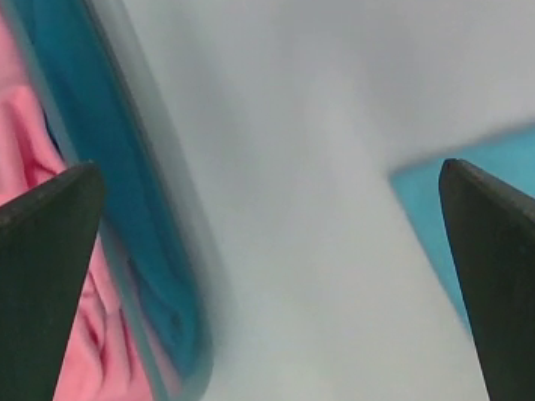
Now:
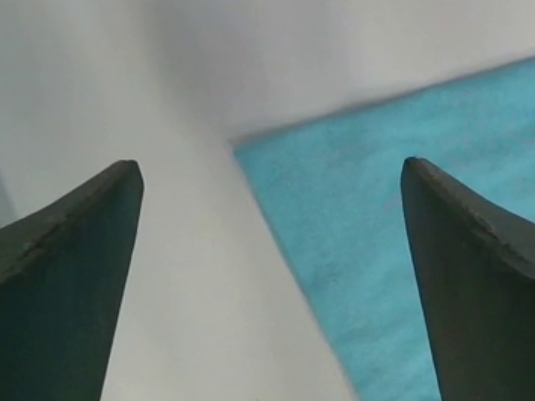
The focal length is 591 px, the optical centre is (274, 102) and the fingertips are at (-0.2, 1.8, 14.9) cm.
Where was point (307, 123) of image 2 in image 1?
[453, 151]
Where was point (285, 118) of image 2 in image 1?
[437, 147]
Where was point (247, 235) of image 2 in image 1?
[404, 258]
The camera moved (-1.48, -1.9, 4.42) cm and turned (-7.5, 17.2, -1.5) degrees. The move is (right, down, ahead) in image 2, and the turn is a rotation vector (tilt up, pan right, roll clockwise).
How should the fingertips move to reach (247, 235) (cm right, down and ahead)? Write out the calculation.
Match in image 1: (404, 258)
Lens distortion: small
With the camera's turn undone = (404, 258) rotated by (7.5, -17.2, 1.5) degrees = (220, 176)
Disparity in y = 176 - 235 = -59 px
Pixels from centre = 176 - 102 = 74 px
Depth = (focal length · move down - pixels from centre · move ahead) / disparity = (591 · (-1.9) - 74 · 4.42) / (-59) = (-1122.9 - 327.08) / (-59) = -1449.98 / (-59) = 24.6 cm
Right of the camera = (x - centre x) · depth / focal length = (247 - 274) · 24.6 / 591 = -1.1 cm
Down from the camera = (y - centre y) · depth / focal length = (235 - 102) · 24.6 / 591 = 5.5 cm
From the fingertips = (right, down, depth) - fingertips = (-1.1, 5.5, 24.6) - (-0.2, 1.8, 14.9) = (-0.9, 3.7, 9.7) cm
Between the fingers? no
